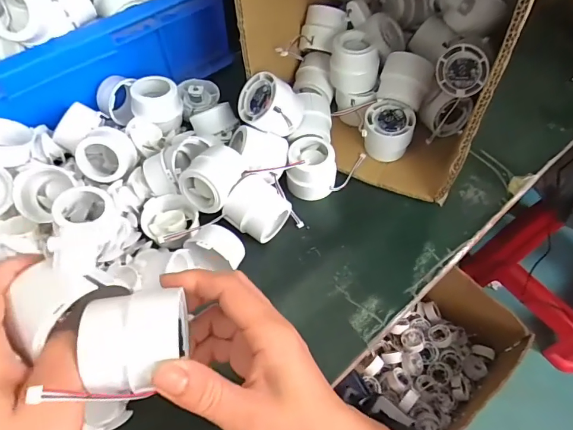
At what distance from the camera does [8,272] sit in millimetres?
235

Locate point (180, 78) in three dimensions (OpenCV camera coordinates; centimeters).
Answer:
(-13.4, -17.4, 53.7)

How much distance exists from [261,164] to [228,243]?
9.3 centimetres

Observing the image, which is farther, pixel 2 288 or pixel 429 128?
pixel 429 128

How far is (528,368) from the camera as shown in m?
1.048

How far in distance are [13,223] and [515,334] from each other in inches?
36.53

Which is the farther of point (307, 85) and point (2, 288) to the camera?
point (307, 85)

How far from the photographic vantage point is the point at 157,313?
0.222 meters

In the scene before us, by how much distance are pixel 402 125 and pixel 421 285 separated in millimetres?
171

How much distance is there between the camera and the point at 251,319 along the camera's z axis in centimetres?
23.3

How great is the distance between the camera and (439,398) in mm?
895

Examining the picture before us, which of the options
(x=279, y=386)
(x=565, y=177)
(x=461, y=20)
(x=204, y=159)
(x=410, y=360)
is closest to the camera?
(x=279, y=386)

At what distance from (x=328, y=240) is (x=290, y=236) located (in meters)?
0.059

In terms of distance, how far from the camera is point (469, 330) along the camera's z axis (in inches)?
40.36

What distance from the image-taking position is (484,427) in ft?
3.224

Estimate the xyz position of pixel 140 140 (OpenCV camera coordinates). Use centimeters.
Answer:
(-15.4, -7.9, 45.4)

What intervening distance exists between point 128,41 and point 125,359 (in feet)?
1.188

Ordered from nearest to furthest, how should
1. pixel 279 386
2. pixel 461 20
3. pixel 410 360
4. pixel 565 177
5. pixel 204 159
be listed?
pixel 279 386
pixel 204 159
pixel 461 20
pixel 565 177
pixel 410 360

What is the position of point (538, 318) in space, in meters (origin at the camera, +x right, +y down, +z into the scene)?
(0.651, 0.268, 1.014)

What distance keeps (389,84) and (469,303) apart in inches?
27.75

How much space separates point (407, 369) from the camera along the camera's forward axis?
933 millimetres

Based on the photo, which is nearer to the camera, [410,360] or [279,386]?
[279,386]

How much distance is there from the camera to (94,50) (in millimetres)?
438
